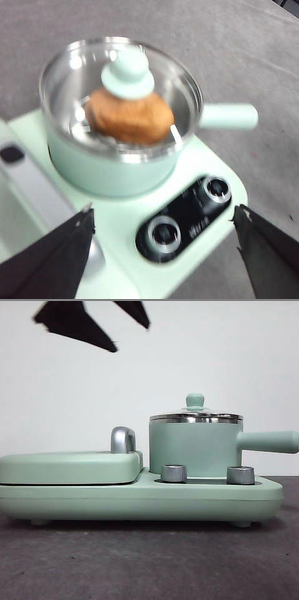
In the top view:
end effector to the orange-brown potato at pixel (x=129, y=116) axial (centimeters): 17.2
forward gripper travel left to the pot at pixel (x=116, y=164) (centimeters): 12.5
the pot at pixel (x=116, y=164) lateral side vs the fingertips: left
the orange-brown potato at pixel (x=129, y=116) side-to-side offset from the gripper axis (centimeters): 3.6 to the left
